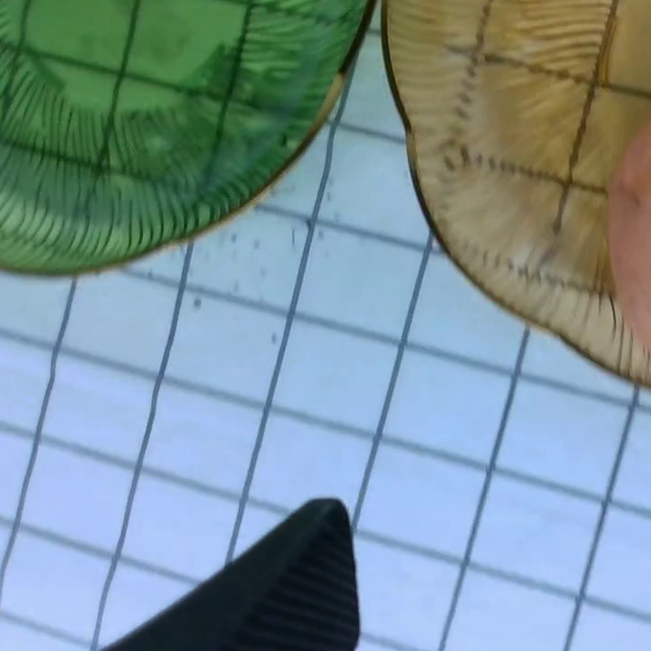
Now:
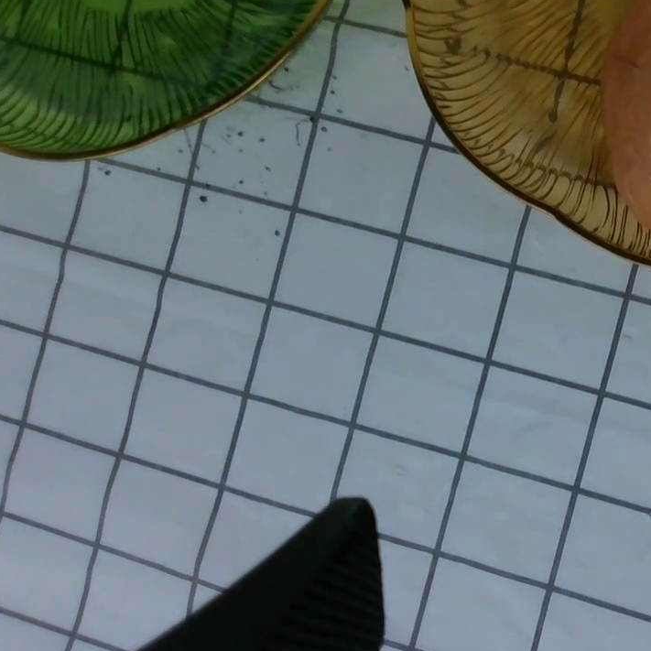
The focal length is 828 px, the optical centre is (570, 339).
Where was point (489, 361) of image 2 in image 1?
[492, 468]
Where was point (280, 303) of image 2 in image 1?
[278, 408]
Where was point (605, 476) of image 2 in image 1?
[611, 585]
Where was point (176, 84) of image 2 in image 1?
[166, 188]
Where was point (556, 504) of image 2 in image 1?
[560, 612]
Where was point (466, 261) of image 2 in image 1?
[468, 368]
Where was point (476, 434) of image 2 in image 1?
[479, 541]
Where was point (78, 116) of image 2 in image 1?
[65, 220]
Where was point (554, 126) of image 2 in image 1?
[559, 237]
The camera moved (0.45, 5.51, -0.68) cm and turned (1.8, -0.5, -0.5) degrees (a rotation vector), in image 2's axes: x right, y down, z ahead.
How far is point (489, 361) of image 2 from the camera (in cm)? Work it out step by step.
Same point in image 1: (492, 468)
Lens distortion: small
Corrected for the turn = (492, 468) rotated by (-1.8, 0.5, 0.5) degrees = (498, 494)
Parallax in y = 494 - 361 = 133 px
Pixels from centre = 494 - 339 = 155 px
Depth = (focal length * move down - pixels from centre * move ahead) / parallax = (828 * 5.51 - 155 * (-0.68)) / 133 = (4562.28 - (-105.4)) / 133 = 4667.68 / 133 = 35.1 cm
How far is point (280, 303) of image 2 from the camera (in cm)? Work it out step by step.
Same point in image 1: (278, 408)
Lens distortion: small
Corrected for the turn = (278, 408) rotated by (-1.8, 0.5, 0.5) degrees = (285, 431)
Parallax in y = 431 - 303 = 128 px
Pixels from centre = 431 - 339 = 92 px
Depth = (focal length * move down - pixels from centre * move ahead) / parallax = (828 * 5.51 - 92 * (-0.68)) / 128 = (4562.28 - (-62.56)) / 128 = 4624.84 / 128 = 36.1 cm
